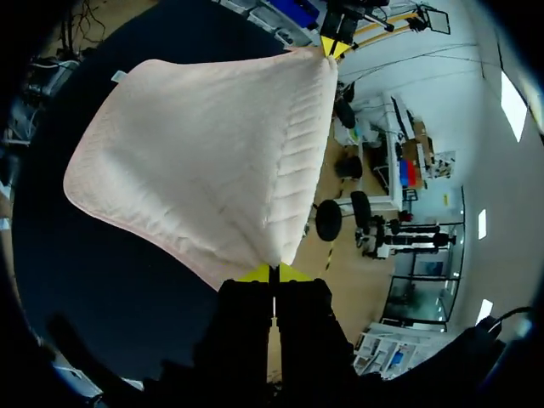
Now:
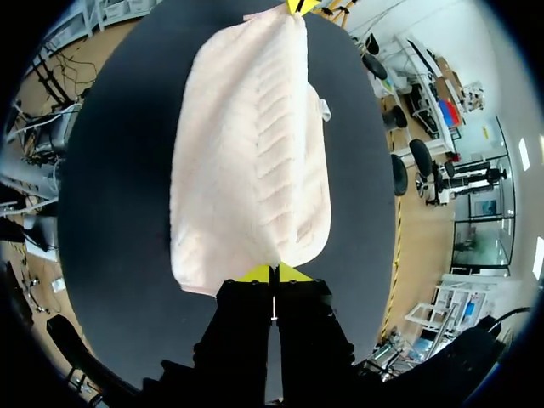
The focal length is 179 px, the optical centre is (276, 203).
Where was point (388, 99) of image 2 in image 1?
[352, 149]
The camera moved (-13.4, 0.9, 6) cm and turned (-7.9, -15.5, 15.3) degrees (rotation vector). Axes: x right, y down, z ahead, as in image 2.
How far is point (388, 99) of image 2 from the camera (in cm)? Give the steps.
In image 1: (352, 149)
Lens distortion: too large to triangulate
Estimated depth ≈ 143.9 cm
